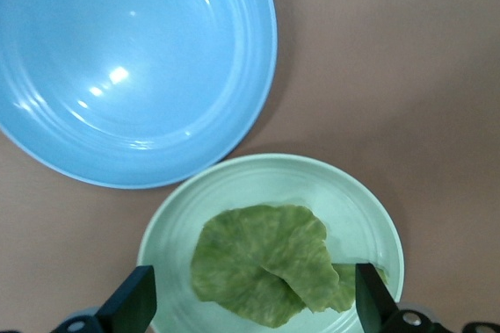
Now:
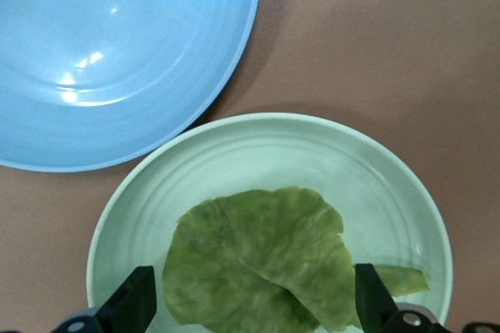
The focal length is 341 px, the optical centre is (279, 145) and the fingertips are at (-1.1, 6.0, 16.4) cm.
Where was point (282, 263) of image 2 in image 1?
[280, 260]
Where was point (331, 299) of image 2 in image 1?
[315, 287]
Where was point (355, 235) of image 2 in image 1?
[335, 241]
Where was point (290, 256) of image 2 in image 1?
[286, 254]
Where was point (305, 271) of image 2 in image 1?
[296, 266]
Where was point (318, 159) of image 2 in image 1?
[310, 184]
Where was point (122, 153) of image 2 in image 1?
[167, 177]
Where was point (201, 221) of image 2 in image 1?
[221, 226]
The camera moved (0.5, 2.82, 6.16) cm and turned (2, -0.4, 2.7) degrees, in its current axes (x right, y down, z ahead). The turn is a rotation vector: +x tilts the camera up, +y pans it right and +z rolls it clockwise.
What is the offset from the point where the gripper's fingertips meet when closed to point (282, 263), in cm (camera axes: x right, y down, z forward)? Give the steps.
In image 1: (280, 260)
Lens distortion: small
With the camera's turn undone = (280, 260) rotated by (-2, 0.4, -2.7) degrees = (288, 273)
Shift in y = 273 - 263 = 10 px
Pixels from centre = 273 - 145 = 128 px
Depth = (focal length * move down - pixels from centre * move ahead) / shift = (341 * 2.82 - 128 * 6.16) / 10 = (961.62 - 788.48) / 10 = 173.14 / 10 = 17.3 cm
Right of the camera = (x - centre x) * depth / focal length = (282 - 279) * 17.3 / 341 = 0.2 cm
Down from the camera = (y - centre y) * depth / focal length = (263 - 145) * 17.3 / 341 = 6.0 cm
From the fingertips = (right, down, depth) - fingertips = (0.2, 6.0, 17.3) - (-1.1, 6.0, 16.4) = (1.3, 0.0, 0.9) cm
Between the fingers? maybe
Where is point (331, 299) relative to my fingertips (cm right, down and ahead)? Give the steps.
In image 1: (315, 287)
Lens distortion: small
With the camera's turn undone = (315, 287) rotated by (-2, 0.4, -2.7) degrees = (325, 299)
Shift in x = 325 - 331 = -6 px, too small to triangulate
Estimated depth ~ 18.3 cm
Right of the camera = (x - centre x) * depth / focal length = (331 - 279) * 18.3 / 341 = 2.8 cm
Down from the camera = (y - centre y) * depth / focal length = (299 - 145) * 18.3 / 341 = 8.3 cm
From the fingertips = (right, down, depth) - fingertips = (2.8, 8.3, 18.3) - (-1.1, 6.0, 16.4) = (3.9, 2.3, 1.9) cm
Between the fingers? no
